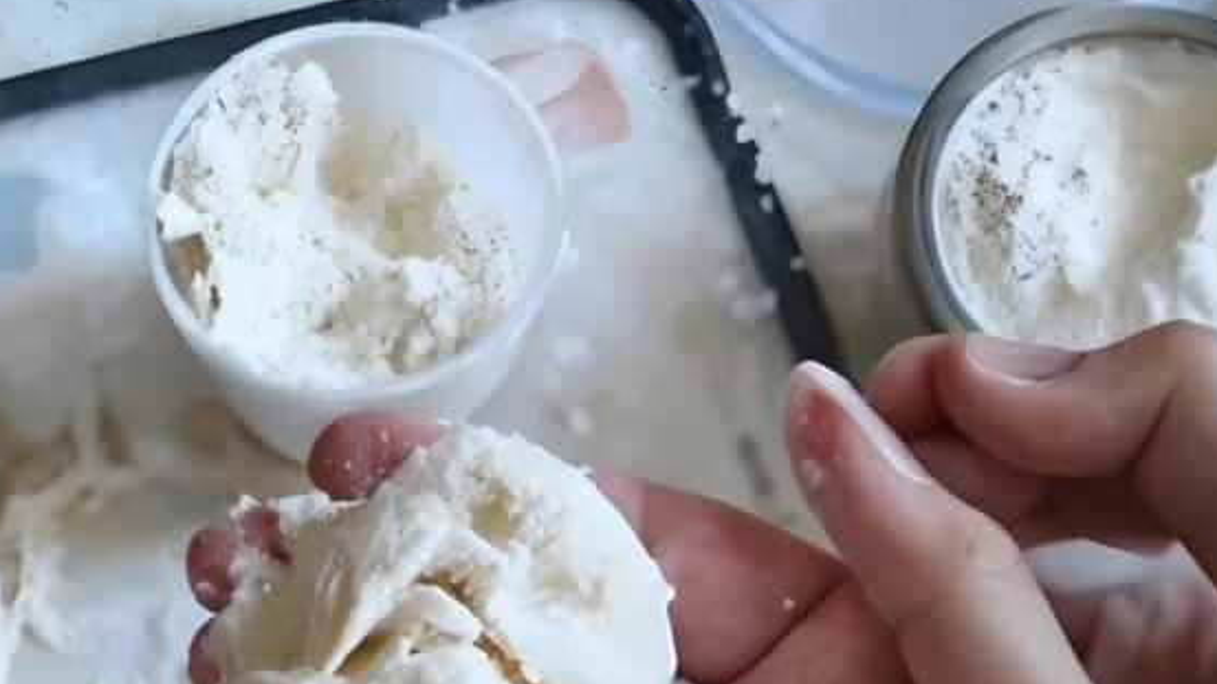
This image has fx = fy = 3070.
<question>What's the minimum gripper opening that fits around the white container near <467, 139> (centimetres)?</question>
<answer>7.7 cm</answer>
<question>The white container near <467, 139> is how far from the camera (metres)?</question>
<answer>0.587 m</answer>
